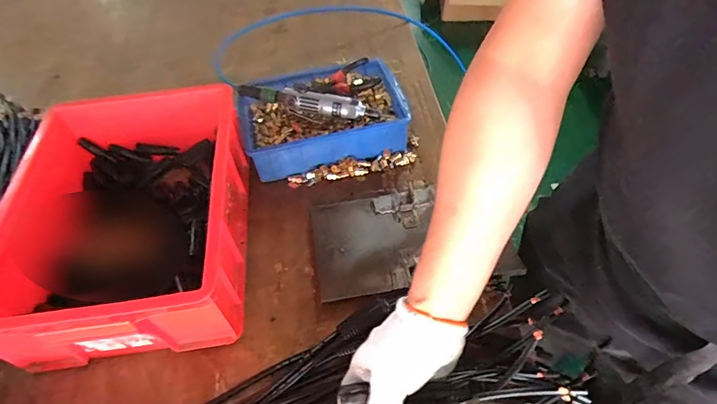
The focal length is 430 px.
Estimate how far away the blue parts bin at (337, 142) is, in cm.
80.7
